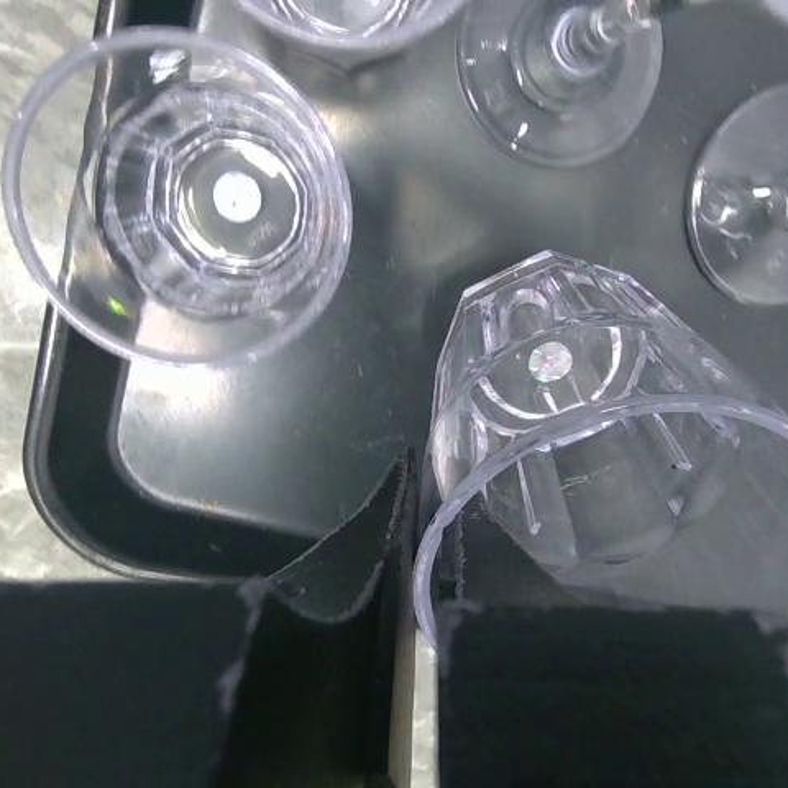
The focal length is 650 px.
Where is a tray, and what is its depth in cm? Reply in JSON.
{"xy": [166, 471], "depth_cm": 21.1}
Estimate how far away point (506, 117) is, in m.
0.196
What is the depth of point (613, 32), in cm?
15.8
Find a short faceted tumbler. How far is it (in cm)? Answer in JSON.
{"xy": [181, 220], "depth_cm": 18.6}
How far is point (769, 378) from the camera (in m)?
0.242
